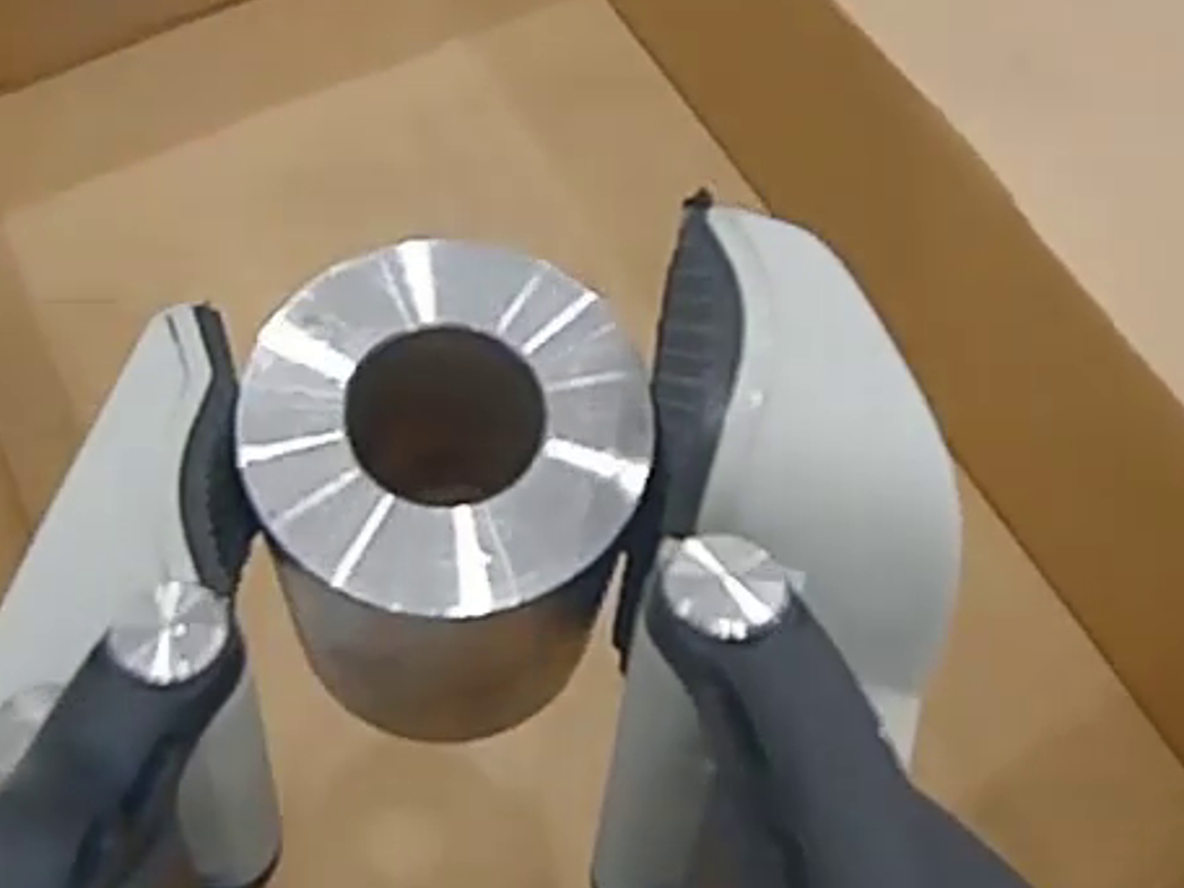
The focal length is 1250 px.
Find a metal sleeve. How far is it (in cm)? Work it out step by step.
Position in the image: (320, 507)
Opposite edges: (268, 543), (651, 428)
Size in the image = √((651 − 268)² + (543 − 428)²) = 400 px
Physical size ≈ 3.5 cm
Distance = focal length × physical size / size in the image = 1250 × 3.5 / 400 = 10.9 cm
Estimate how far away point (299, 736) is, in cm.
25.9
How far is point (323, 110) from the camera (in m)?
0.34
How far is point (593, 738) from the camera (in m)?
0.26
